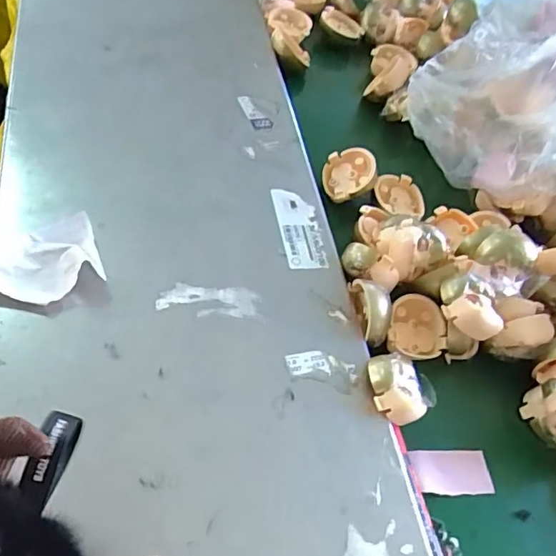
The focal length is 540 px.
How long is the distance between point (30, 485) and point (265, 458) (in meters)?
0.158

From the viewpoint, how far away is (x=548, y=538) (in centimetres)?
34.4

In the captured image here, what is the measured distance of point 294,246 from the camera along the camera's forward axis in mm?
403

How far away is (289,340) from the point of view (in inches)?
13.76

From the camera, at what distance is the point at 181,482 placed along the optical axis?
28.2 centimetres

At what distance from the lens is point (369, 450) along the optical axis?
317 mm

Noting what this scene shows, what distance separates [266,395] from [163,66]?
1.096 feet

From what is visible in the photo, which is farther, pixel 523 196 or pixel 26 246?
pixel 523 196

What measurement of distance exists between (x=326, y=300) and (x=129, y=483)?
180mm

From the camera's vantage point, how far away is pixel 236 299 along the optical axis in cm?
36.1

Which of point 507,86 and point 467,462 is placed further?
point 507,86

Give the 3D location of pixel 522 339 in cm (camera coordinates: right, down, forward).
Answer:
(17.4, 4.4, 38.5)

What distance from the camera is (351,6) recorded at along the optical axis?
0.629 metres

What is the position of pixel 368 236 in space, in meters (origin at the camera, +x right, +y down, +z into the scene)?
(0.071, -0.032, 0.427)

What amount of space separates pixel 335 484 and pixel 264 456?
1.72 inches

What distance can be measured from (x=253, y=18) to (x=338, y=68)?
4.17 inches

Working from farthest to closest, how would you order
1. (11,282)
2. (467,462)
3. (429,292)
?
(429,292) > (467,462) > (11,282)

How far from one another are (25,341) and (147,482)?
0.111 metres

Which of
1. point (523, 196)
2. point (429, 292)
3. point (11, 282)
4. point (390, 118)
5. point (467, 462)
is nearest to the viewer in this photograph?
point (11, 282)

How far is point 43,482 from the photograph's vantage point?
0.166 meters

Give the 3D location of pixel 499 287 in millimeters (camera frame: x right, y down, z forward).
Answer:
(159, 7, 387)

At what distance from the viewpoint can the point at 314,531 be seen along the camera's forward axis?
0.930 ft

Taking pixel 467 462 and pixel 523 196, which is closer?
pixel 467 462
